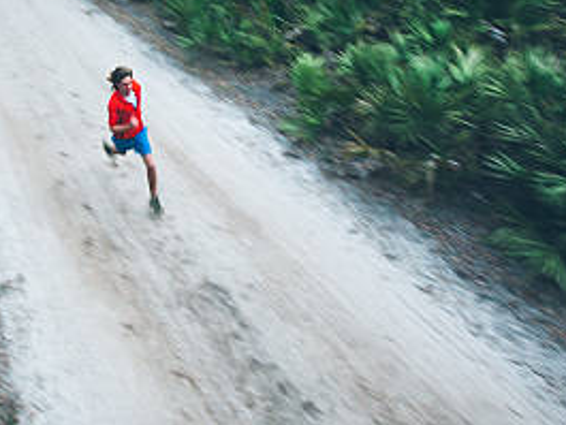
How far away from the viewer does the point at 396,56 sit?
8.03 metres

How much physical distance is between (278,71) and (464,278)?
491 centimetres

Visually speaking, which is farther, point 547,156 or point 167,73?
point 167,73

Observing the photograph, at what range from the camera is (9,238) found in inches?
203

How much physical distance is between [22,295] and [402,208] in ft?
13.8

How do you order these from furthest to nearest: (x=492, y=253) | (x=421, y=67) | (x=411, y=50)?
1. (x=411, y=50)
2. (x=421, y=67)
3. (x=492, y=253)

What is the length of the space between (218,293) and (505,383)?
2335mm

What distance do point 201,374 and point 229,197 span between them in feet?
8.15

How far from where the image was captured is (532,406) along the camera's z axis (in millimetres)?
4522

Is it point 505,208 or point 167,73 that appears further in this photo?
point 167,73

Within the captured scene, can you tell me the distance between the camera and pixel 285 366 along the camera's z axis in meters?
4.41

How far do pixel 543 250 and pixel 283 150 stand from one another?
3.09 metres

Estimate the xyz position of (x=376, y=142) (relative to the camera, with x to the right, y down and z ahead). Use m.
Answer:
(1.12, -0.93, 7.23)

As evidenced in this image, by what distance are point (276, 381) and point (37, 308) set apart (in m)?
2.16

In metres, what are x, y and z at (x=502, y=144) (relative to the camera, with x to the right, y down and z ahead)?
(2.40, -0.81, 6.76)

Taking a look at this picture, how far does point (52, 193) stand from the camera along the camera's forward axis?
5874mm

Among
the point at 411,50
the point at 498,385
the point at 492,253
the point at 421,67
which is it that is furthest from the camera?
the point at 411,50

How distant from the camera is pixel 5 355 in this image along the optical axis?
4.04 metres

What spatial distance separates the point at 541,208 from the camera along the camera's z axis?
20.4 ft

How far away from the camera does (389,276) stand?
218 inches

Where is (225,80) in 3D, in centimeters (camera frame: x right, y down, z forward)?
(-102, -225, 888)

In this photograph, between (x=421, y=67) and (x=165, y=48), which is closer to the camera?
(x=421, y=67)

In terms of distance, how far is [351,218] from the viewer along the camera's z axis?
6216 mm
